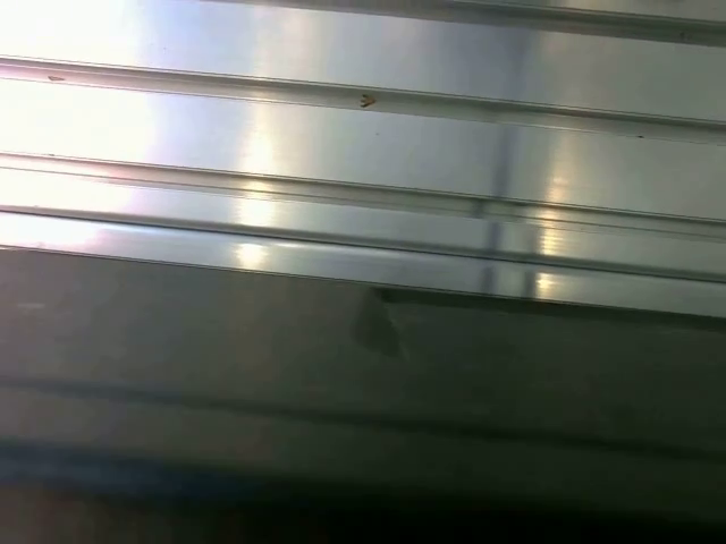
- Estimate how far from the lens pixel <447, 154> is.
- 19.5 centimeters
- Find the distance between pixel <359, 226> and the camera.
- 20.6 centimeters
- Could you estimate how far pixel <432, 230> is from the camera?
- 20.6 centimeters
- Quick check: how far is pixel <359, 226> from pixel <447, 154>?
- 5.0 centimeters
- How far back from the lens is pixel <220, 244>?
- 20.8 centimeters
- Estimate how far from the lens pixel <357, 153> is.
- 19.2 centimeters
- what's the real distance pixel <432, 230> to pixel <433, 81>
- 6.3 centimeters
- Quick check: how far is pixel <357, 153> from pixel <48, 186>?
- 14.3 centimeters
